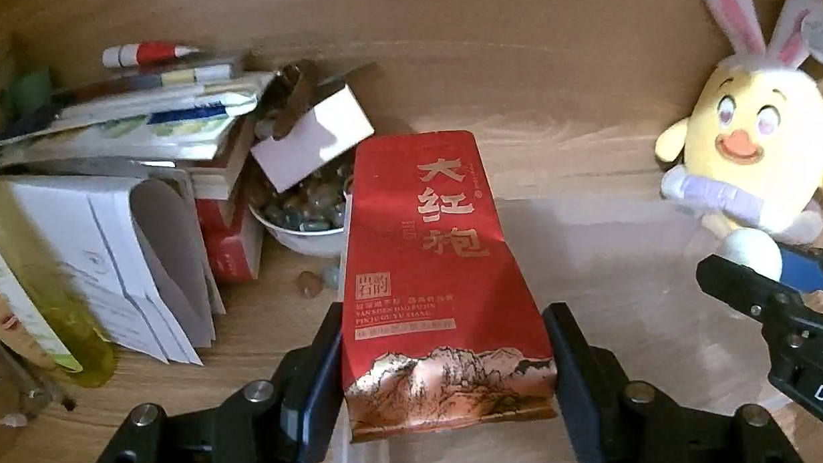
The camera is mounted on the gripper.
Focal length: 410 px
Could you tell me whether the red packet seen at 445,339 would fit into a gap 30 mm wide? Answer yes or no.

no

